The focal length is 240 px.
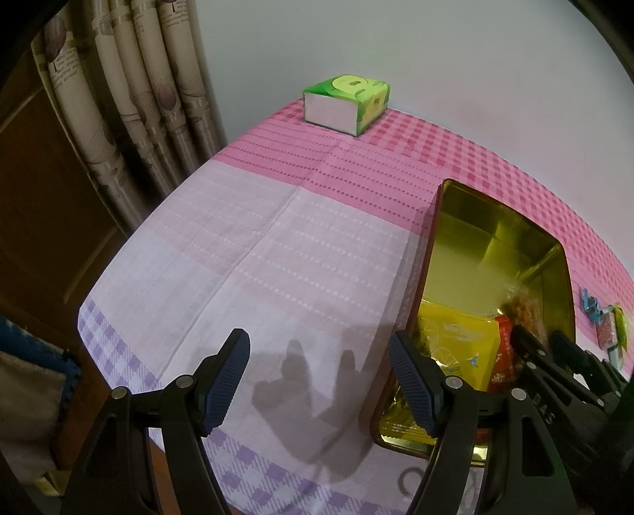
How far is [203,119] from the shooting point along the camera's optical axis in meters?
0.585

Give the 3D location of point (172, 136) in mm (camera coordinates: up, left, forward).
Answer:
(385, 426, 544)

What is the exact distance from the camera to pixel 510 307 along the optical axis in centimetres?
18.8

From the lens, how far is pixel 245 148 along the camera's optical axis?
304mm

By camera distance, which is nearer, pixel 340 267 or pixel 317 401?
pixel 317 401

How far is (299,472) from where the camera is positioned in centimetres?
12.8

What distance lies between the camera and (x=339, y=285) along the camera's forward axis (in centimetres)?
20.3

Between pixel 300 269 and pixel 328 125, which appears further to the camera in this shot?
pixel 328 125

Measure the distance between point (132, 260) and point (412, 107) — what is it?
1.670ft

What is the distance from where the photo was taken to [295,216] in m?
0.241

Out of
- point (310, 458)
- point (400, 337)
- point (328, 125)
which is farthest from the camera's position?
point (328, 125)

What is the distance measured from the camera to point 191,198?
0.843 feet

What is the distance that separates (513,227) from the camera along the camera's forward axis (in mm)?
203

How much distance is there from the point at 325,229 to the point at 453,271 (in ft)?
0.428

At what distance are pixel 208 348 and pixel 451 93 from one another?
0.511m

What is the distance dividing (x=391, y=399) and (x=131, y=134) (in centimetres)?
72.4

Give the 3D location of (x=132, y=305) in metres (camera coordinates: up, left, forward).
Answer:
(-0.037, 0.183, 0.188)
